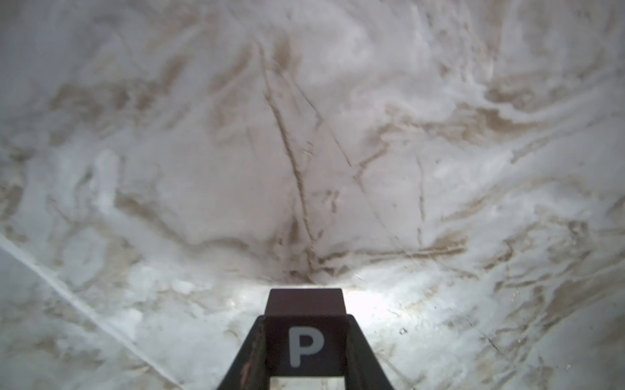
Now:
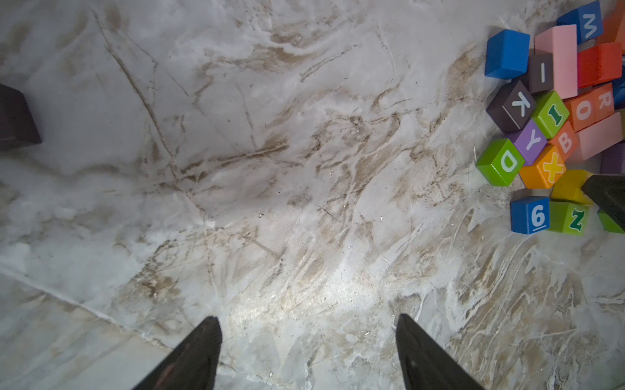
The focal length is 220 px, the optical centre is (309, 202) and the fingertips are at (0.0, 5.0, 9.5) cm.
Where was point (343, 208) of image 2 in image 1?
[517, 344]
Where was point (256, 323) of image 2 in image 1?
out of view
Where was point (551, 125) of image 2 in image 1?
out of view
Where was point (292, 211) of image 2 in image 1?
[445, 334]
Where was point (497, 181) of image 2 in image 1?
out of view
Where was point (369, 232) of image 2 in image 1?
[543, 381]
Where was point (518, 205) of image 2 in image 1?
out of view
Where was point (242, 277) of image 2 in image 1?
out of view
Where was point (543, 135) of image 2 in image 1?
out of view
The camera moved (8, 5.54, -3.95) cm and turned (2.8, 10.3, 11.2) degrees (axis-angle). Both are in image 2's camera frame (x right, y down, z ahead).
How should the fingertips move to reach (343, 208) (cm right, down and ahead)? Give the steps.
Match in image 1: (517, 344)
Lens distortion: small
Corrected for the turn = (517, 344) rotated by (-2.8, -10.3, -11.2) degrees = (477, 303)
Shift in x = 477 − 343 = 134 px
Pixels from centre = 477 − 309 = 168 px
Depth = (focal length × move right − pixels from centre × move ahead) / shift = (220 × 8 − 168 × (-3.95)) / 134 = (1760 − (-663.6)) / 134 = 2423.6 / 134 = 18.1 cm
Right of the camera = (x − centre x) × depth / focal length = (343 − 309) × 18.1 / 220 = 2.8 cm
Down from the camera = (y − centre y) × depth / focal length = (208 − 202) × 18.1 / 220 = 0.5 cm
Offset = (right, down, depth) − fingertips = (2.8, 0.5, 18.1) − (0.0, 5.0, 9.5) = (2.8, -4.5, 8.6) cm
Is that point where the fingertips would close? no
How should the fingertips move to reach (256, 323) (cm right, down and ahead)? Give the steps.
Match in image 1: out of view, so can't triangulate
Estimated depth ≈ 17.5 cm
Right of the camera ≈ -4.1 cm
Down from the camera ≈ 9.0 cm
Offset = (right, down, depth) − fingertips = (-4.1, 9.0, 17.5) − (0.0, 5.0, 9.5) = (-4.1, 4.0, 8.0) cm
Is that point where the fingertips would close? no
